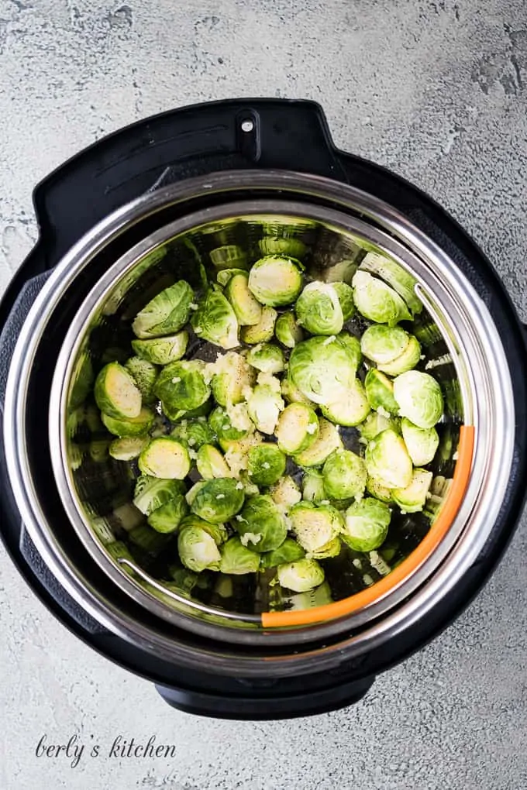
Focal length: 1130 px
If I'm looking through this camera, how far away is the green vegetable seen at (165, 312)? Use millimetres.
671 mm
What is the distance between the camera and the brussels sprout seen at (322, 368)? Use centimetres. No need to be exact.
67 cm
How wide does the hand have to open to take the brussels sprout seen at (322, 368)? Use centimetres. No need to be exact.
4 cm
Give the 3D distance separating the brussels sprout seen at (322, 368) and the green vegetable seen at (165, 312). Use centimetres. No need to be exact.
10 cm
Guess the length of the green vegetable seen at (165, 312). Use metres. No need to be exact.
0.05 m
